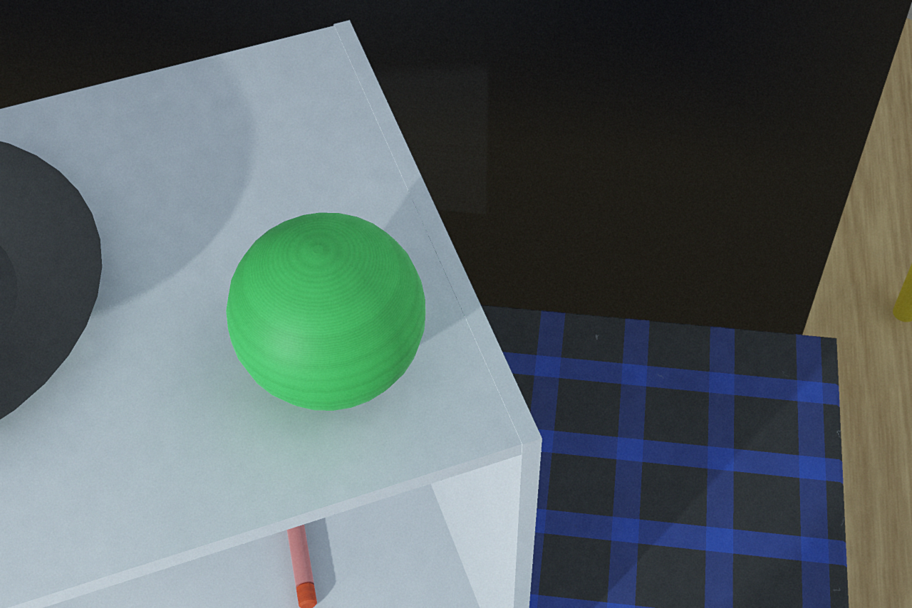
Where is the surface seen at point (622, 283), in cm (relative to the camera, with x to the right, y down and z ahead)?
(11.1, -1.3, 93.1)

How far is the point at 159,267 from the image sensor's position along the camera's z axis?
52.6 centimetres

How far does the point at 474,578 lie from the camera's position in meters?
0.663

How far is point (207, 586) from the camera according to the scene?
0.682m

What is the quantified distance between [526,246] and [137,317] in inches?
17.06

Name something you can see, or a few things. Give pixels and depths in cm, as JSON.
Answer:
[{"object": "ball", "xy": [325, 311], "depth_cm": 43.8}]

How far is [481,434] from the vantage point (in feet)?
1.579

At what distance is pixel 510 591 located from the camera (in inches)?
22.88

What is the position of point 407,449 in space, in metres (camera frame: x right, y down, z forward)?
(-0.017, 0.050, 0.478)

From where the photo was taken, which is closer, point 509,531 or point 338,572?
point 509,531

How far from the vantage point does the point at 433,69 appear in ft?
2.604

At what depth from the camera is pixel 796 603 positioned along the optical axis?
682 mm

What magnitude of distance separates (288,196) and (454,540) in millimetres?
225

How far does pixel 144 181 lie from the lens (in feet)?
1.809

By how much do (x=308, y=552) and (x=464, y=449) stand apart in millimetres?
239

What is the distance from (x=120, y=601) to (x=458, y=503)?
0.572 ft

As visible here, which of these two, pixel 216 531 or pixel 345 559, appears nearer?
pixel 216 531

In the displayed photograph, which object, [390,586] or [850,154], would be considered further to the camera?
[850,154]
